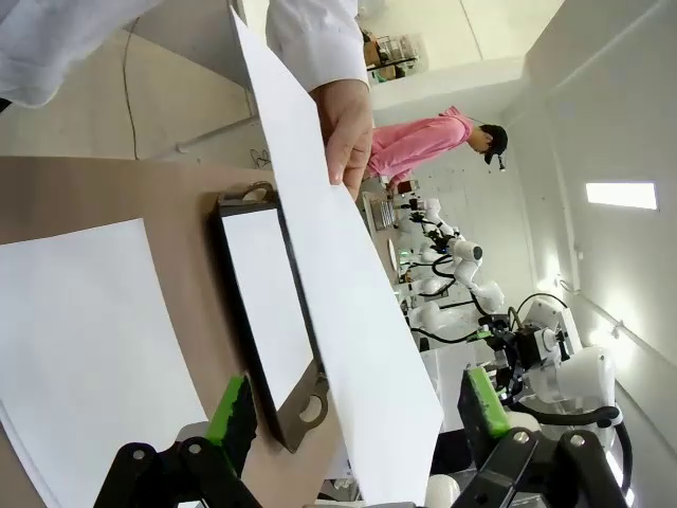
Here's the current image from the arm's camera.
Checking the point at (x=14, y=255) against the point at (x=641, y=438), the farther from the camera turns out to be the point at (x=641, y=438).
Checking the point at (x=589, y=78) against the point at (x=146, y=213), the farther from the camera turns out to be the point at (x=589, y=78).
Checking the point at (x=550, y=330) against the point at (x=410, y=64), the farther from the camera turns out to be the point at (x=410, y=64).
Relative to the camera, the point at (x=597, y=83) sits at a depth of 2.1 m.
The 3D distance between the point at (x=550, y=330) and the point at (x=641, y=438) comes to 2.9 m.
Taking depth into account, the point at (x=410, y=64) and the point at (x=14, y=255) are 4.9 m apart.
